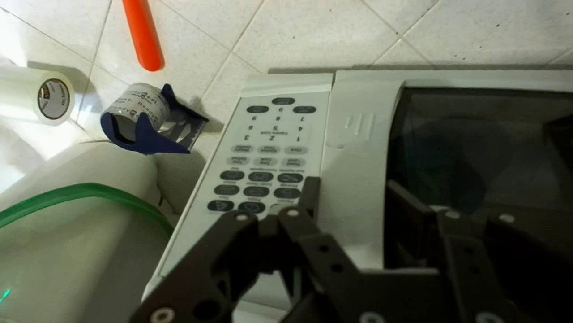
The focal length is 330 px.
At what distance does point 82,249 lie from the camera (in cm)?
32.4

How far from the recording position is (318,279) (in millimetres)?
84

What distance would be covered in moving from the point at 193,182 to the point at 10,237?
206 mm

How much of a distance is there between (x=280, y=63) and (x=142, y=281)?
30.0cm

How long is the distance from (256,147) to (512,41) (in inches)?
8.88

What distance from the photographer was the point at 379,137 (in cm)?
22.6

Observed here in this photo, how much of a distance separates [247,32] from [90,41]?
0.165m

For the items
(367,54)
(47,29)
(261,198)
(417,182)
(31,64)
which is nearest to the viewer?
(261,198)

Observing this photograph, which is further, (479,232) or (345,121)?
(345,121)

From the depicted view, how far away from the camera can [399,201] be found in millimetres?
160

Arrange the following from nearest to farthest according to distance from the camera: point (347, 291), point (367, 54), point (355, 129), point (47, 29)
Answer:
1. point (347, 291)
2. point (355, 129)
3. point (367, 54)
4. point (47, 29)

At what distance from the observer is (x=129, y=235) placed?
0.379m

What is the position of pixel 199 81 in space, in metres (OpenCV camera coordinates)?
(-0.093, -0.085, 0.344)

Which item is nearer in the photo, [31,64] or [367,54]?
[367,54]

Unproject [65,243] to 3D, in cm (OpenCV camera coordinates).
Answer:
(-21.6, 7.8, 31.8)

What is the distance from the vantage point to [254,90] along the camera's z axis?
0.303 metres

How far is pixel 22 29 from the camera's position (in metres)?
0.332

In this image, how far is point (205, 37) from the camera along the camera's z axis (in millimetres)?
308

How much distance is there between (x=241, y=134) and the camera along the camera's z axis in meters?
0.261

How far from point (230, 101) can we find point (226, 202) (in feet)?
0.562

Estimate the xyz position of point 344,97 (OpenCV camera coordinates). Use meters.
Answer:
(0.046, -0.053, 0.269)

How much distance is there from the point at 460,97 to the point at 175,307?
272 millimetres
